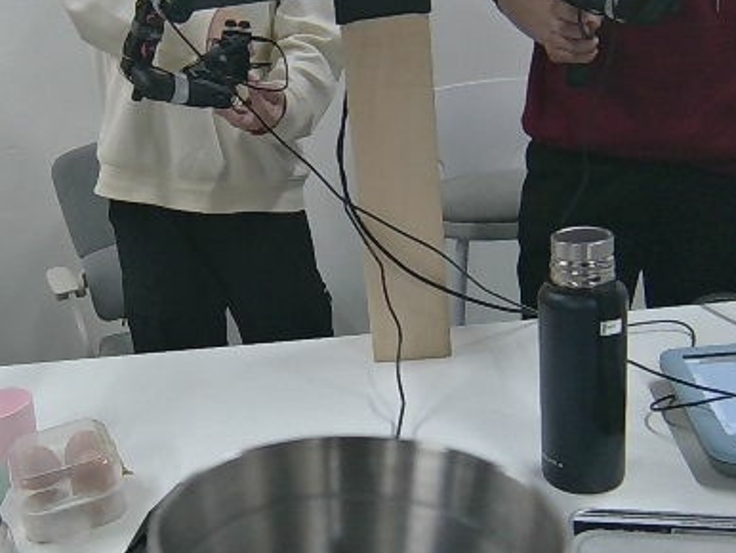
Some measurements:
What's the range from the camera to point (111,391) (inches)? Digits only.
42.1
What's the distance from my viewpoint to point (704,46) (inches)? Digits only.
50.2
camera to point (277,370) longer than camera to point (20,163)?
No.
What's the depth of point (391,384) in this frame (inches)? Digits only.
40.1
